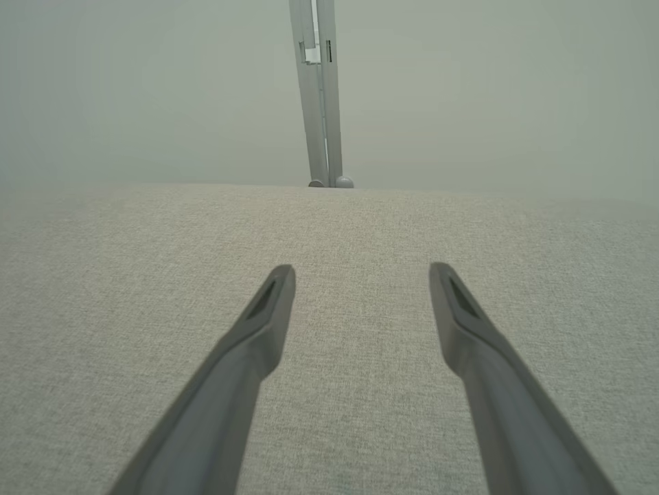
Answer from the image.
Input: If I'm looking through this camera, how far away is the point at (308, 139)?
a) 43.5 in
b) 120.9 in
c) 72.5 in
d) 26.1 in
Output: d
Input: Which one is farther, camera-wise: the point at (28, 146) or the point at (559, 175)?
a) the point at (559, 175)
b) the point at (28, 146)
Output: b
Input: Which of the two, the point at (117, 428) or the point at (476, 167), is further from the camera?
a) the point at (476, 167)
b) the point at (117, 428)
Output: a
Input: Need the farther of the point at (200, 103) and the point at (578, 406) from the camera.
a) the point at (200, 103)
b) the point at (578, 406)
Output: a
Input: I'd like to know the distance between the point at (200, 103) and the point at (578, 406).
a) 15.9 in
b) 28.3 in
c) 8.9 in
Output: b
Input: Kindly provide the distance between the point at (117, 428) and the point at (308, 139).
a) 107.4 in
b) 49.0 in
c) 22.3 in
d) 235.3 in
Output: c
